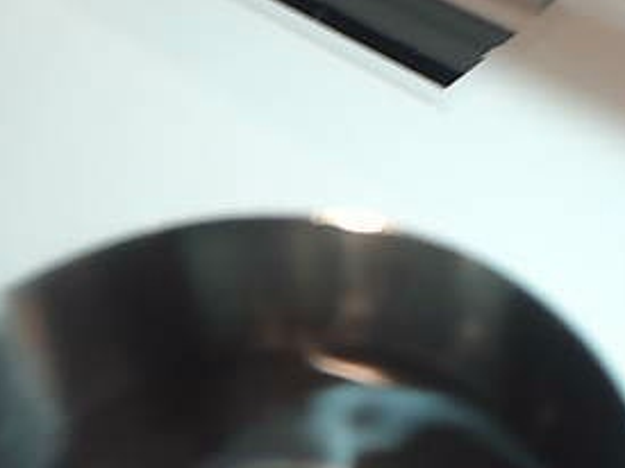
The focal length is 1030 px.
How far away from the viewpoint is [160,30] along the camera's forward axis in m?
0.674

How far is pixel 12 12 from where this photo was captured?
0.706 m

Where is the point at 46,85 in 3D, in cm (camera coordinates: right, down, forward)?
(-15.7, -8.8, 64.7)

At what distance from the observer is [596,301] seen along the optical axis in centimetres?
48.3

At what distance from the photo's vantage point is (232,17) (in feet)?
2.215

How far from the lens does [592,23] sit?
0.631 m

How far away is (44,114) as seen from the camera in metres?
0.628

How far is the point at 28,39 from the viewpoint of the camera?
0.681m

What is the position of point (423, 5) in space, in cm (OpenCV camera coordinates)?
(7.1, -14.5, 66.3)

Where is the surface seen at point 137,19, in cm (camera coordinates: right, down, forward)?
(-11.0, -13.6, 68.4)

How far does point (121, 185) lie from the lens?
22.80 inches

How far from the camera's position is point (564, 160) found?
551 mm
